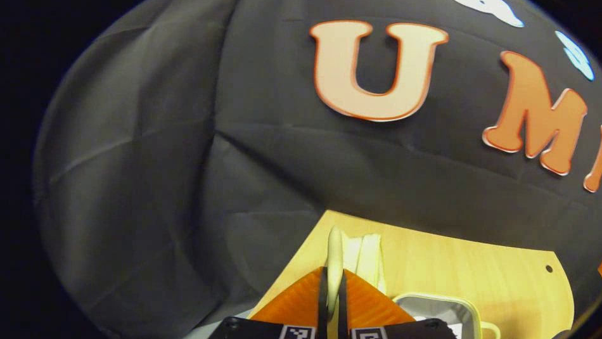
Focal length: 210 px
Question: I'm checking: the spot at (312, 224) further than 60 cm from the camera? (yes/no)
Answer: Yes.

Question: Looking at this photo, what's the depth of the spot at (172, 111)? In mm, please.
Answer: 544 mm.

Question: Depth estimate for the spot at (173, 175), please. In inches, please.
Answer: 23.7 in.

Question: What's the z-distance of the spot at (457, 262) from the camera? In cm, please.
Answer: 45.3 cm.

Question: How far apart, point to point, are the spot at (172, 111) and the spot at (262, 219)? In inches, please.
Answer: 22.7 in.

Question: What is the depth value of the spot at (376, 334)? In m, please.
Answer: 0.052 m.

